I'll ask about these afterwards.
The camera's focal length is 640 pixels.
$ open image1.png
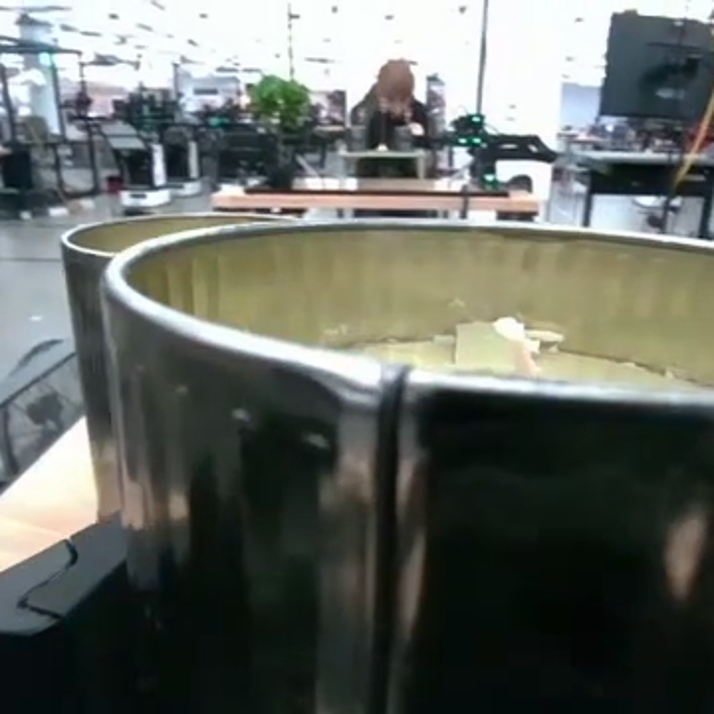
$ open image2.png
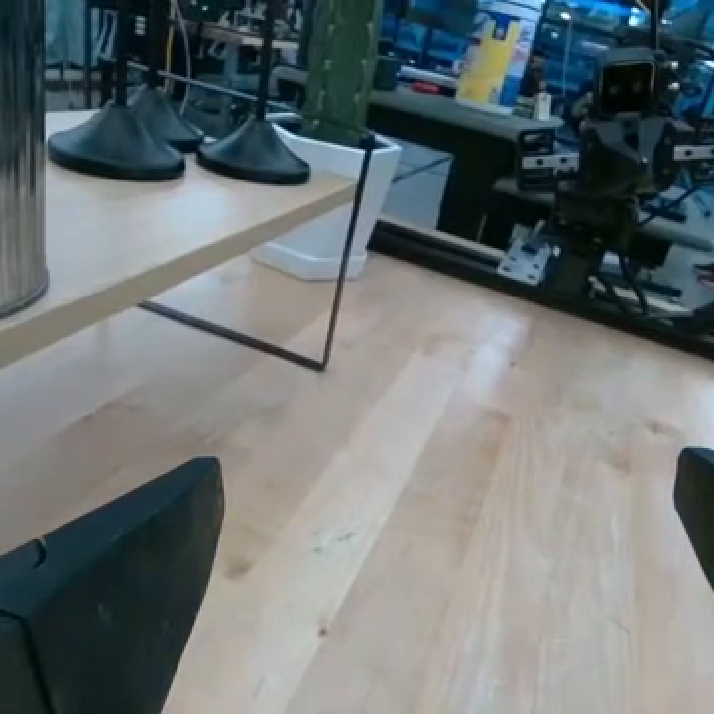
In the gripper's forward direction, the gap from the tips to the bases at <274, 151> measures 304 mm.
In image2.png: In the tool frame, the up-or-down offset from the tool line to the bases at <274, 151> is 44 mm up.
